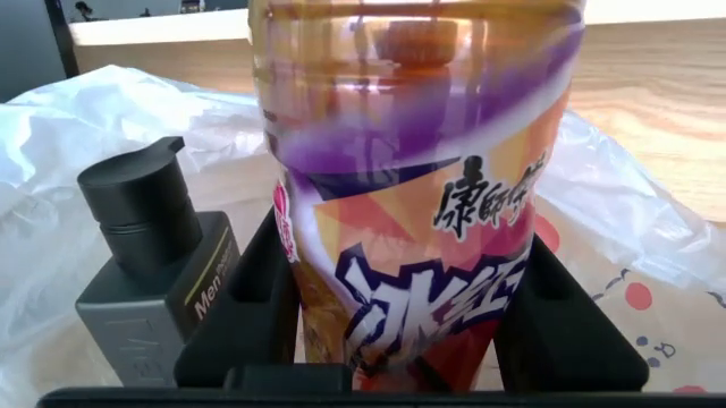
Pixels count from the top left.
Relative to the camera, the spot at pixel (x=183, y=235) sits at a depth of 5.4 in.
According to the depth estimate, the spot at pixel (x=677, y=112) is 10.4 in from the camera.
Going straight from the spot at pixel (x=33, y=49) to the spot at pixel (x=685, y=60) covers 19.6 in.
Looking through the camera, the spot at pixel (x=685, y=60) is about 9.7 in away.
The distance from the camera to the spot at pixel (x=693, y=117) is 10.3 in.
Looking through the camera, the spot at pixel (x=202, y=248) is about 5.8 in away.
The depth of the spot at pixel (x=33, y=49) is 12.2 in.
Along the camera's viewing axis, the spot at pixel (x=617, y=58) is 10.3 in out.
